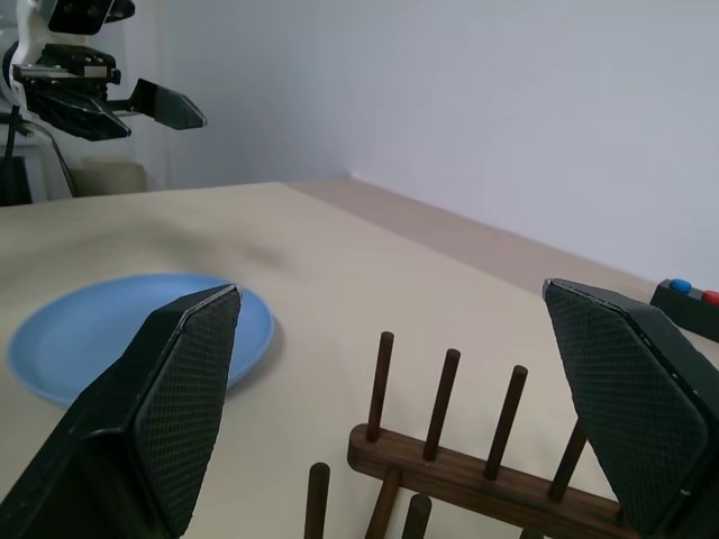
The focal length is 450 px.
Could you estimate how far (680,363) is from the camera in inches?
2.53

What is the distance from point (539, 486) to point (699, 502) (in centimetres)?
22.2

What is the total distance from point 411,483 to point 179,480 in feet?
0.750

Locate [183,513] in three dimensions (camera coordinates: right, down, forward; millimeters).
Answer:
(-28, 39, 71)

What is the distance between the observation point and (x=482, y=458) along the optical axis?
28.9 cm

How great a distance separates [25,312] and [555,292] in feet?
1.507

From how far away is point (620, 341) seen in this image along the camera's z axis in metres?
0.074

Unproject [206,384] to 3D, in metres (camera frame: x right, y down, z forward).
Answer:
(-0.027, 0.021, 0.080)

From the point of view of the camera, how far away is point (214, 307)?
8.6 centimetres

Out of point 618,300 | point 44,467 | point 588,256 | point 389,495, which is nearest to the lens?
point 44,467

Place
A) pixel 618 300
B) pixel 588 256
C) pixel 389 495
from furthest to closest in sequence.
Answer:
pixel 588 256
pixel 389 495
pixel 618 300

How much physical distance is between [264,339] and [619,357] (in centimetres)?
31.9

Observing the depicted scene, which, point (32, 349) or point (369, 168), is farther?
point (369, 168)

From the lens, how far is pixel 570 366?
0.303 ft

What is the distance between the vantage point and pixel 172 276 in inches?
16.59

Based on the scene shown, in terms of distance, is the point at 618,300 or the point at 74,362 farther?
the point at 74,362

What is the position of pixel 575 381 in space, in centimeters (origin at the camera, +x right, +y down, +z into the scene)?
(4.5, 2.3, 9.0)

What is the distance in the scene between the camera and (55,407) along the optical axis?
0.288 metres

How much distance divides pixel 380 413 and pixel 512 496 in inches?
3.49

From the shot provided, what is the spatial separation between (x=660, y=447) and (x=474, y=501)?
0.220m

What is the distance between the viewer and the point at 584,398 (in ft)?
0.282

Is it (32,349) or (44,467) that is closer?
(44,467)

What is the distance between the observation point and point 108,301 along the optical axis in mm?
392
